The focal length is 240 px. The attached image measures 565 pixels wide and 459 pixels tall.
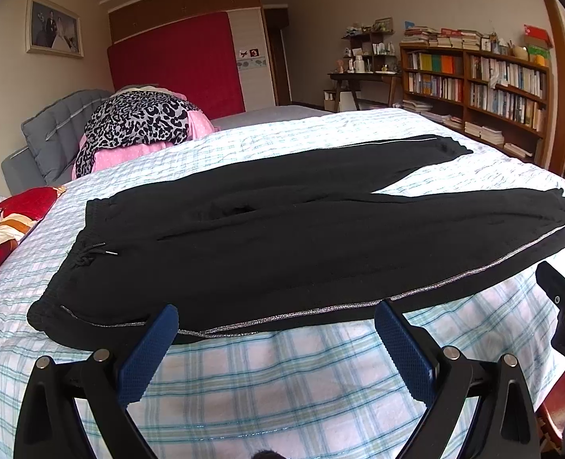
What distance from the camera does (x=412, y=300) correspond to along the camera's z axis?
17.1 centimetres

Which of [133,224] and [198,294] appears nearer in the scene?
[198,294]

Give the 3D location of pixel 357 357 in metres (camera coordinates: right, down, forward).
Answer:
(0.049, 0.083, 0.137)

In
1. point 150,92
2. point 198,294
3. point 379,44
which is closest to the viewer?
point 198,294

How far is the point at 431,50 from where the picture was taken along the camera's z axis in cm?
157.6

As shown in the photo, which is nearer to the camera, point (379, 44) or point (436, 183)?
point (436, 183)

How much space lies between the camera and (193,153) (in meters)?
0.621

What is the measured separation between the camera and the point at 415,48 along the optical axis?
172.1 cm

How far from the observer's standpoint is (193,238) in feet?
0.936

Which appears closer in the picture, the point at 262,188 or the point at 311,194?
the point at 311,194

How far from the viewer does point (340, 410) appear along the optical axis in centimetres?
11.1

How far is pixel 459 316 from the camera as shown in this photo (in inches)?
5.73

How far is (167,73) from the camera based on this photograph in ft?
8.864

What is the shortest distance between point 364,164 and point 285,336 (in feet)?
1.222

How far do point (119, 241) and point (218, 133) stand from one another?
0.512 metres

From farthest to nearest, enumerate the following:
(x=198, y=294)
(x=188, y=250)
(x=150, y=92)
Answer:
(x=150, y=92), (x=188, y=250), (x=198, y=294)

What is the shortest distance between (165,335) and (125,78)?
401.0 centimetres

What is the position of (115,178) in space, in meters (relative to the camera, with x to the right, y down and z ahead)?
(-0.478, -0.149, 0.570)

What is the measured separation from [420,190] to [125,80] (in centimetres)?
395.4

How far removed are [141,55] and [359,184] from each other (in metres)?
3.867

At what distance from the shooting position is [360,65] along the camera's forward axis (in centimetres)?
252.3

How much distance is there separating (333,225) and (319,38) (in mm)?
4565

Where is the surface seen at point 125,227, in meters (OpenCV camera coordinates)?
(-0.238, -0.004, 0.316)
